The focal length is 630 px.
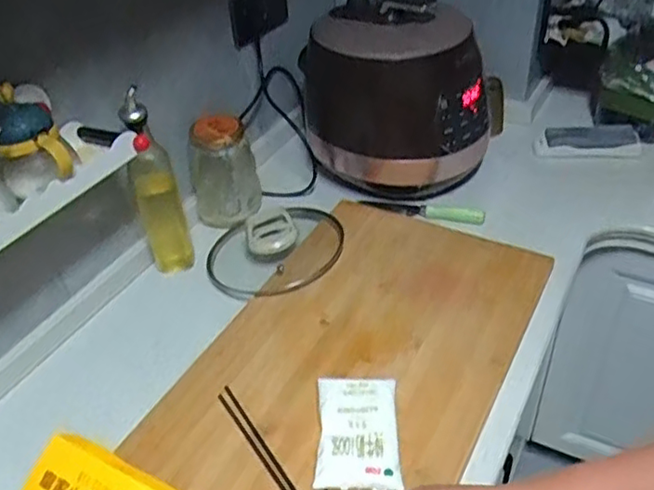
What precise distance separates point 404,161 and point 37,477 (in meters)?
0.653

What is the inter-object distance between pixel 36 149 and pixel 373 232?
0.491 meters

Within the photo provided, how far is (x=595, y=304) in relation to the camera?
1128mm

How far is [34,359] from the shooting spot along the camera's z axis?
84.3cm

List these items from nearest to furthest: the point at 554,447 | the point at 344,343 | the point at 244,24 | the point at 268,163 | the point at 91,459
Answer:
the point at 91,459 < the point at 344,343 < the point at 244,24 < the point at 268,163 < the point at 554,447

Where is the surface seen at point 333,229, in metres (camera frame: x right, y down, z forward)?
(0.011, -0.024, 0.980)

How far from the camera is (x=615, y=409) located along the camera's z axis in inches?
50.30

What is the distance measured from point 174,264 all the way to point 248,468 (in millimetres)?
391

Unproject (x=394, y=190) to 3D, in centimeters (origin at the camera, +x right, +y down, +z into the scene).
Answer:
(11.0, -8.9, 103.6)

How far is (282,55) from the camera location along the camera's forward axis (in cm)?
119.4

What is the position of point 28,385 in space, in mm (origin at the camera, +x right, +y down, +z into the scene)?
(-384, 181, 823)

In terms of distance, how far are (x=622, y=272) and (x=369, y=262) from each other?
45.0 centimetres

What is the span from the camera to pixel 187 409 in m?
0.747

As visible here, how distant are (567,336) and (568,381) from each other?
133 mm

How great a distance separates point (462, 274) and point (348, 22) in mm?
458

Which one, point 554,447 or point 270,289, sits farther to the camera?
point 554,447

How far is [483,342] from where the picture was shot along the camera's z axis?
31.36 inches

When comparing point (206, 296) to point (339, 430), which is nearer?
point (339, 430)

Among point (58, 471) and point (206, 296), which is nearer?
point (58, 471)

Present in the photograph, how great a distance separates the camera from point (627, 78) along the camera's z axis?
1.076 m

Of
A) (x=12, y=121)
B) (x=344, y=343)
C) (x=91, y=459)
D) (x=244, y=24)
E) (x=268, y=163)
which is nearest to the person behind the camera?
(x=91, y=459)

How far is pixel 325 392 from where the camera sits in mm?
725

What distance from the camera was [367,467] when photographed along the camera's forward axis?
2.132 feet
